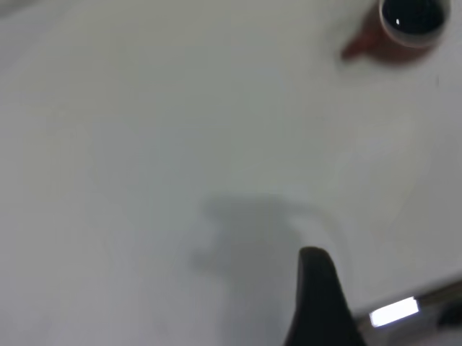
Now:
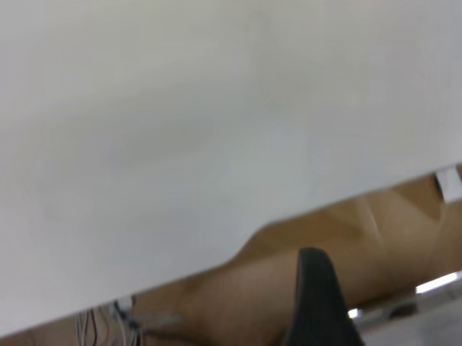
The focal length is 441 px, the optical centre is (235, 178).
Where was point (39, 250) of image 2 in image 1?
out of view
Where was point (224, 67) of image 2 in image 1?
[282, 192]
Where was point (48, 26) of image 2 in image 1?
[133, 173]
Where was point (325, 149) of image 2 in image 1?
[378, 257]
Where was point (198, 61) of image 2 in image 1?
[260, 189]
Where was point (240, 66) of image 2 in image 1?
[296, 189]
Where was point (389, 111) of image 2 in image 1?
[433, 217]
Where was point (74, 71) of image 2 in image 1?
[161, 210]
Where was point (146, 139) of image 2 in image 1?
[226, 262]
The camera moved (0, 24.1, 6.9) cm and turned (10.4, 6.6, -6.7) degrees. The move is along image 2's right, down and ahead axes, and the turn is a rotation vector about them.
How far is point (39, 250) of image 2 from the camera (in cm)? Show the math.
Same point in image 1: out of view, so can't triangulate
Depth by eye ~ 43.6 cm
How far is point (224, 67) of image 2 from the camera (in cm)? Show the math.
Same point in image 1: (282, 192)
Lens distortion: small
Without the rotation = (282, 192) rotated by (-10.4, -6.6, 6.7) degrees = (225, 276)
Shift in y = 276 - 67 = 209 px
Pixels from centre = 276 - 178 = 98 px
Depth = (focal length * move down - pixels from centre * move ahead) / shift = (441 * 24.1 - 98 * 6.9) / 209 = (10628.1 - 676.2) / 209 = 9951.9 / 209 = 47.6 cm
